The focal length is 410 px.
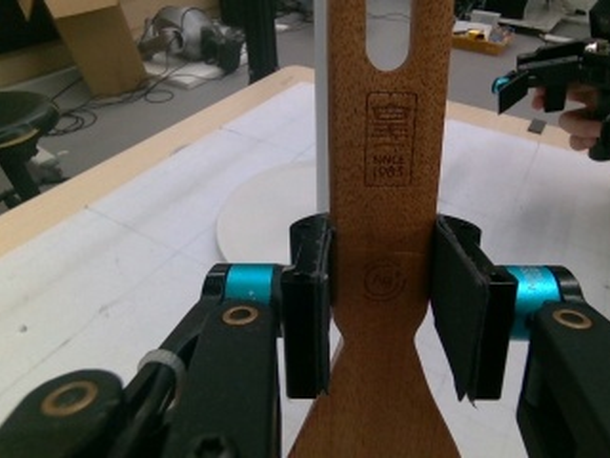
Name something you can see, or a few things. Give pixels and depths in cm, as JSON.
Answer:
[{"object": "small stamp", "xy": [391, 138], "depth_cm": 9.0}]

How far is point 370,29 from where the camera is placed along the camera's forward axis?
3.36 inches

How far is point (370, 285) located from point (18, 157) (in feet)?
4.003

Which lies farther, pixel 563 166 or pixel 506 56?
pixel 506 56

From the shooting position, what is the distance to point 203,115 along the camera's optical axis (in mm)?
629

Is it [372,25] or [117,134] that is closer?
[372,25]

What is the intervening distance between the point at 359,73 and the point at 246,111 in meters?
0.580

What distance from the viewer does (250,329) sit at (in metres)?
0.067

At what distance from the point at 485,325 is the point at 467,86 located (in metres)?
2.417

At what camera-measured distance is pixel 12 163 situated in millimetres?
1086

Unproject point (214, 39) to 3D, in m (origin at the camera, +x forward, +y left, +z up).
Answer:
(2.275, 0.485, 1.030)

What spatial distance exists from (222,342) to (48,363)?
0.302m

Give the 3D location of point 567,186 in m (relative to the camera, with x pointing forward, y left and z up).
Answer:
(0.452, -0.304, 0.050)

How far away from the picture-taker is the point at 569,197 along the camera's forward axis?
17.14 inches

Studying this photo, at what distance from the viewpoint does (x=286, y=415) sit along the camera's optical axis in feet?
0.876

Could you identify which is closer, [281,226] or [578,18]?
[281,226]

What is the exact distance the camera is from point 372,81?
87mm

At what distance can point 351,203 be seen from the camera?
0.092 metres
